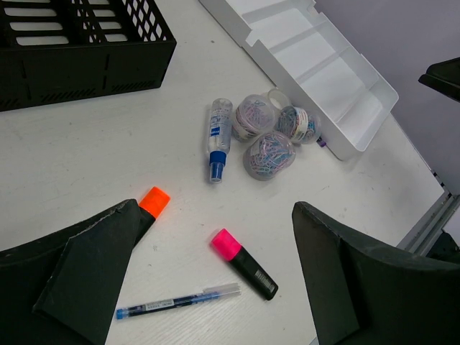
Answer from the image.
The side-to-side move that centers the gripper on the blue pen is 1.3 centimeters right.
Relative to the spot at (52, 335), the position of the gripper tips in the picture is higher.
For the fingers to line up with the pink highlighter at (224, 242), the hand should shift 0.5 centimeters right.
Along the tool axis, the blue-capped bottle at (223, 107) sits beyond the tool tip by 25.7 centimeters.
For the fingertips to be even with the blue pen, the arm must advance 2.6 centimeters.
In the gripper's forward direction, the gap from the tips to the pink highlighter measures 7.4 centimeters.
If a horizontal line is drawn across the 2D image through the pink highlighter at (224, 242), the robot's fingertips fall above it.
